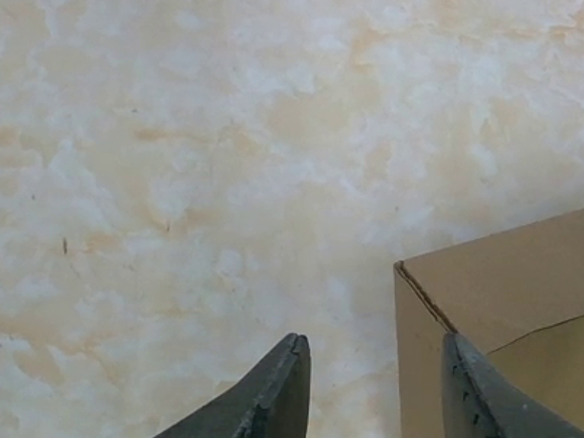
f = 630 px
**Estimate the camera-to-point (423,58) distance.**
0.431 m.

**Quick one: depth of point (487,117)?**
0.421 m.

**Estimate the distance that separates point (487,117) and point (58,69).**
0.271 m.

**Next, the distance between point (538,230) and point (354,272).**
0.154 m.

